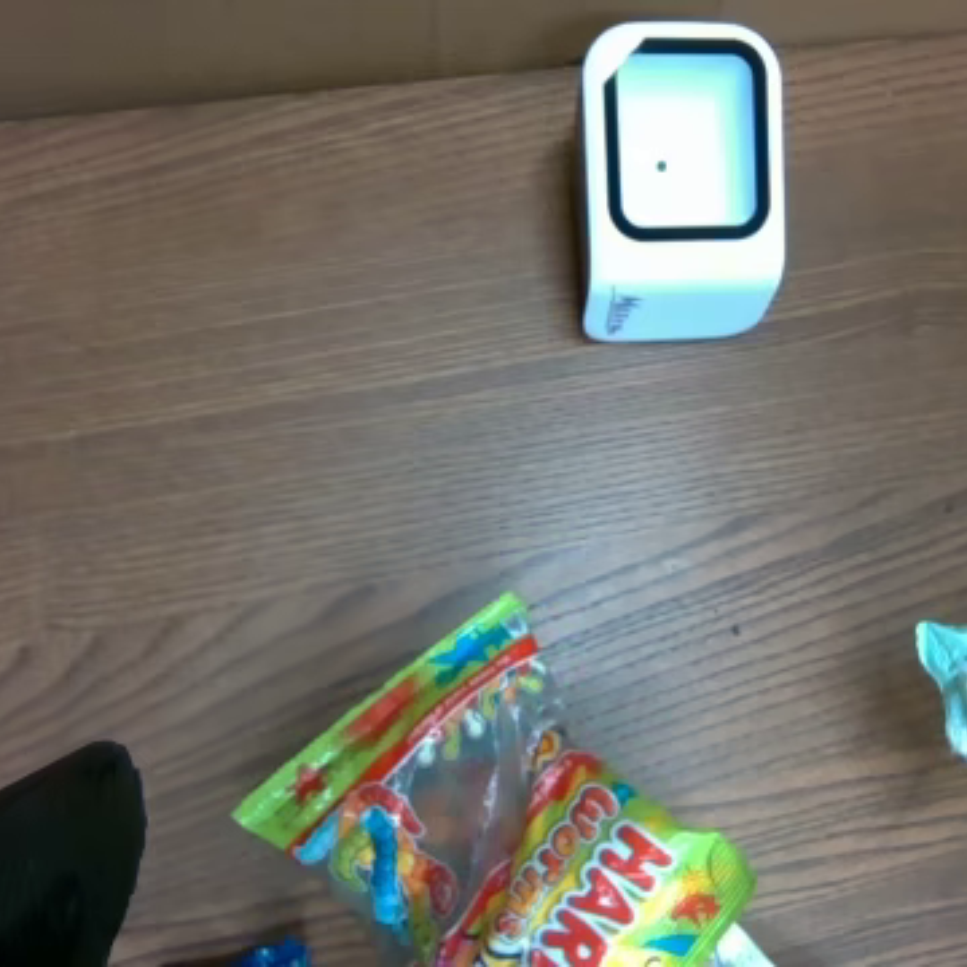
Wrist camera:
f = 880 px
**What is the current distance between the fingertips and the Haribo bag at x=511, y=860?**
Approximately 10.5 in.

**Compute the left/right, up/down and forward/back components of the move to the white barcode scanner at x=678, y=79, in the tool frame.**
1.5 in to the right, 2.6 in up, 13.5 in forward.

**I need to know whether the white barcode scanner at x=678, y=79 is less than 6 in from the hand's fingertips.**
no

